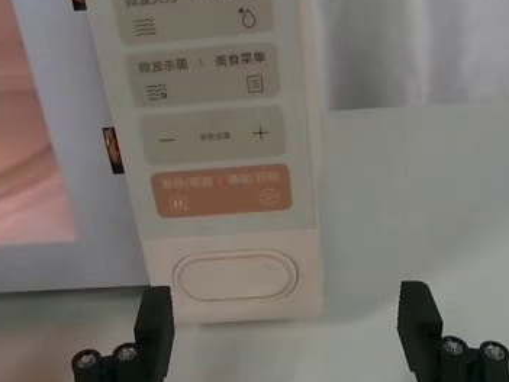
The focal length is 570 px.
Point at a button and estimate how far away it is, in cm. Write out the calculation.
Position in the image: (238, 275)
Opposite edges: (174, 279), (296, 272)
Span in the image = √((296 - 174)² + (279 - 272)²) = 122 px
True span ≈ 5.7 cm
Distance from the camera = focal length × true span / span in the image = 570 × 5.7 / 122 = 26.6 cm
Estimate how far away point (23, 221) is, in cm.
31.5
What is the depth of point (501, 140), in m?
0.437
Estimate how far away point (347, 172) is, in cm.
41.7
